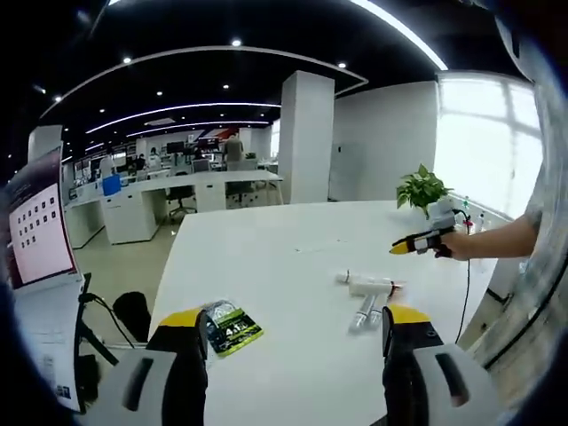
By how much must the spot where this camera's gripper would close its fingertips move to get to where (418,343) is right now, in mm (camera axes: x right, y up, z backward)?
(62, -5, 64)

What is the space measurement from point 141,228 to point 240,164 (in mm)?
2199

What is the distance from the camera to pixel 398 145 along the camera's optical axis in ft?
7.83

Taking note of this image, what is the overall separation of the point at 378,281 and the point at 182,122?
6702 mm

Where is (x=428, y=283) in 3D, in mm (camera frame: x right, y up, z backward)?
(456, -198, -488)

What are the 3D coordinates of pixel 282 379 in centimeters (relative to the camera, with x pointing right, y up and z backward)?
(-1.8, -27.3, -24.8)

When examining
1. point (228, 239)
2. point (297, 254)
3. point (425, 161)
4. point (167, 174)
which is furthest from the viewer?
point (167, 174)

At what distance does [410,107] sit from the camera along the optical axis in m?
1.99

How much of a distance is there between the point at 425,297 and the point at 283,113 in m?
3.23

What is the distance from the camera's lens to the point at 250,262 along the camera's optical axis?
603 mm

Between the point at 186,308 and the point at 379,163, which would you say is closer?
the point at 186,308

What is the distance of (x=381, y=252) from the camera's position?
2.272 ft

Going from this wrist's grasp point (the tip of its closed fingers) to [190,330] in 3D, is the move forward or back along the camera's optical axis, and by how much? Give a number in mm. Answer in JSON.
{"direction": "back", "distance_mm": 54}

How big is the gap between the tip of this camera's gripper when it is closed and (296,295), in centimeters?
37.0

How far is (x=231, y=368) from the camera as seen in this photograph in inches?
10.12

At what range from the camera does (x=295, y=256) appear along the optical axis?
65.5 cm

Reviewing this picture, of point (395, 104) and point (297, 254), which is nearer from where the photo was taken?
point (297, 254)

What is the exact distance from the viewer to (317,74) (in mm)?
2274

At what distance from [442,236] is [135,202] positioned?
9.192 ft

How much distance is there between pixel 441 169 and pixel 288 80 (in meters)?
2.71

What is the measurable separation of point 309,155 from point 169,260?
2644 millimetres

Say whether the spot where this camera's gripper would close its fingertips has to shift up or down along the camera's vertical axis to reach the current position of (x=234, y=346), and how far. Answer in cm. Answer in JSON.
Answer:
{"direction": "down", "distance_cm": 19.3}

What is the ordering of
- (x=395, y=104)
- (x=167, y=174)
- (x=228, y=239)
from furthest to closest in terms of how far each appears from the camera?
1. (x=167, y=174)
2. (x=395, y=104)
3. (x=228, y=239)

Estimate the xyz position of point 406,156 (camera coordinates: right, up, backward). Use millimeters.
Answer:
(1693, 1017, -2299)

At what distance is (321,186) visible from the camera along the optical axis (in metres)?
3.10

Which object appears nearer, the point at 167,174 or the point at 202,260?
the point at 202,260

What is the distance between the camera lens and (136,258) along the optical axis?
1.63 m
